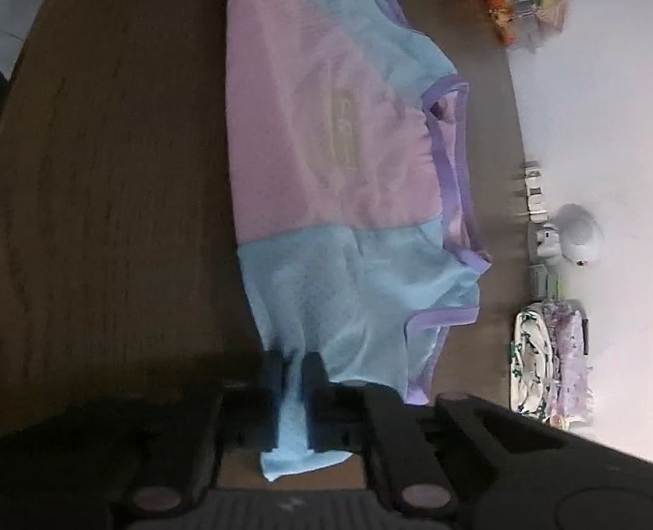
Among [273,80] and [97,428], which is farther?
[273,80]

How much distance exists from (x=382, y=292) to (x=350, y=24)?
0.485ft

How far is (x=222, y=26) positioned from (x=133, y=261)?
0.10m

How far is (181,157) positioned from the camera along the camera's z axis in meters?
0.14

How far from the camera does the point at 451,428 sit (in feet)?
0.27

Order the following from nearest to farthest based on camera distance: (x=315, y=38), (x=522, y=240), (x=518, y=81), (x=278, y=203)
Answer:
(x=278, y=203)
(x=315, y=38)
(x=522, y=240)
(x=518, y=81)

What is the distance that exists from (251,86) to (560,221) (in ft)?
2.40

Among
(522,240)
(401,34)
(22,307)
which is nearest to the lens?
(22,307)

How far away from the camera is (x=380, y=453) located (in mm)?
71

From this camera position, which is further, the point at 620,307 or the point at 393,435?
the point at 620,307

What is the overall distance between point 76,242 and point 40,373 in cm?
3.7

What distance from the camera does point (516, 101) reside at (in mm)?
847

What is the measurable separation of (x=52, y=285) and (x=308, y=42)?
0.16m

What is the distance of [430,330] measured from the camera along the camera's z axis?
28.8cm

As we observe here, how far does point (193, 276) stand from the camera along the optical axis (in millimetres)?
145

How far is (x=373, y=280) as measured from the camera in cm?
22.5

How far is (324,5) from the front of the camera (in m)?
0.21

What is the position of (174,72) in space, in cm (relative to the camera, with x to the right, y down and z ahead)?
(-5.2, -6.7, 14.3)

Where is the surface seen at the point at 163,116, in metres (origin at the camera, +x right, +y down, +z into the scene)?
(-0.053, -0.049, 0.139)

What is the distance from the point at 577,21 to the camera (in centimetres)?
78.7

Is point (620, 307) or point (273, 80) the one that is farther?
point (620, 307)

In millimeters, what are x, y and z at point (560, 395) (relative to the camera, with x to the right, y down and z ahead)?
(292, 162, 504)

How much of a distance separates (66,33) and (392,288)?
19.0cm
